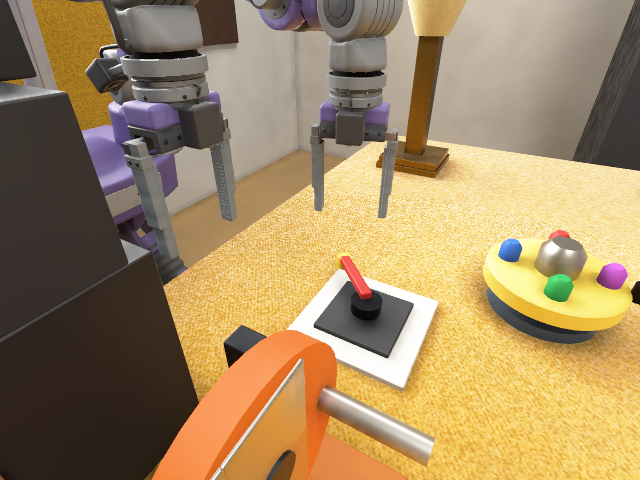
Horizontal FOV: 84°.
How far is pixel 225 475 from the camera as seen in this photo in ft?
0.513

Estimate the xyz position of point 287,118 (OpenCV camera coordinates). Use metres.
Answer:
(-0.290, -1.086, 3.171)

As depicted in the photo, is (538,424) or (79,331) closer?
(79,331)

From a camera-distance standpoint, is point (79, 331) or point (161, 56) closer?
point (79, 331)

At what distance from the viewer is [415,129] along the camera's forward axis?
0.979m

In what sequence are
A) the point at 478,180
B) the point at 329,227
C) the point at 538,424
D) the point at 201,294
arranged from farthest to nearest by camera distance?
1. the point at 478,180
2. the point at 329,227
3. the point at 201,294
4. the point at 538,424

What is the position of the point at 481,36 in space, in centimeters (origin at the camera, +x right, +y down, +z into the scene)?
(105.6, -133.1, 232.0)

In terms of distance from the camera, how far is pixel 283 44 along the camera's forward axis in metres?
2.855

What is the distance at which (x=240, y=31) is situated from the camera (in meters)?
2.426

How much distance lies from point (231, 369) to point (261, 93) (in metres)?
2.899

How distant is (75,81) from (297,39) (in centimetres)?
190.6

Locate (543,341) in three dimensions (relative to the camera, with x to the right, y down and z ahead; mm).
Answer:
(304, 138, 482)

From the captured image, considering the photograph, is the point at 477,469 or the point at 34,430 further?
the point at 477,469

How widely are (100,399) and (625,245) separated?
0.865 metres

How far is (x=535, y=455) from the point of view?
0.358m

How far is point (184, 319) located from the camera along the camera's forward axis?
51.8 centimetres

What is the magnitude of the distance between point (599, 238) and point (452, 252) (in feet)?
1.016

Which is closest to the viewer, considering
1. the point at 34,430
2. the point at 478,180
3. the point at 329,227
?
the point at 34,430

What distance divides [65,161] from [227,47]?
8.302 ft

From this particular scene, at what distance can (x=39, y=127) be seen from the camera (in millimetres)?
191

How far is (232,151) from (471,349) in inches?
98.20

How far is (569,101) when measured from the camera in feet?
7.395

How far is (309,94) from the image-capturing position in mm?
3123
